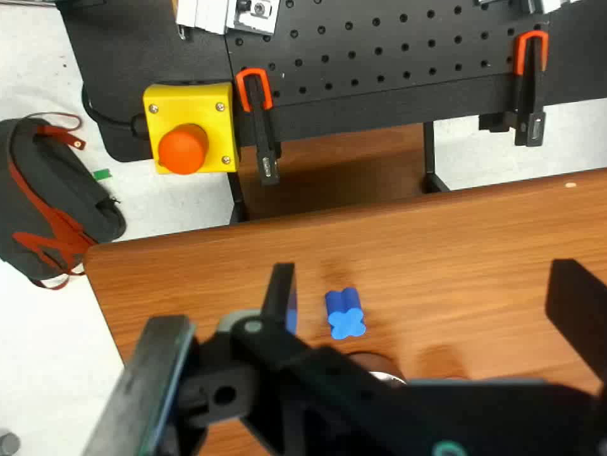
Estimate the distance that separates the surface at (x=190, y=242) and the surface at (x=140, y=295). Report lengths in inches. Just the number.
3.3
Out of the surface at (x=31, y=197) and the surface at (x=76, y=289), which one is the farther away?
surface at (x=76, y=289)
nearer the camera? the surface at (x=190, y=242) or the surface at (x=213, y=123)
surface at (x=213, y=123)
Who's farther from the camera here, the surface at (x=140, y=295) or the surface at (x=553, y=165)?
surface at (x=553, y=165)
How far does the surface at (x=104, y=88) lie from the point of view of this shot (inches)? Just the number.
17.6
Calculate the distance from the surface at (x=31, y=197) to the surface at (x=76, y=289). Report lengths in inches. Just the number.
13.1
